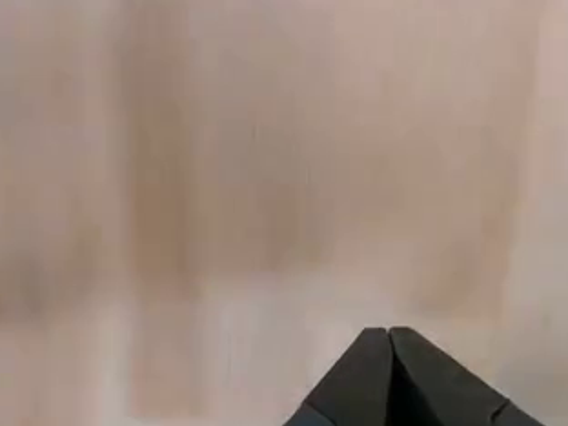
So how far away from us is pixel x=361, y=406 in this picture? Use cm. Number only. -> 7.1
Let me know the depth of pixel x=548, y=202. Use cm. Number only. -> 14.0
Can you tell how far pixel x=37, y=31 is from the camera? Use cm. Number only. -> 11.6
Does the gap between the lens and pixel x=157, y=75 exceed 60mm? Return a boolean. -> true
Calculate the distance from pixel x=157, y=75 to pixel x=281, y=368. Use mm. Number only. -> 72
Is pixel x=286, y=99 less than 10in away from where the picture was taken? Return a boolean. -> true
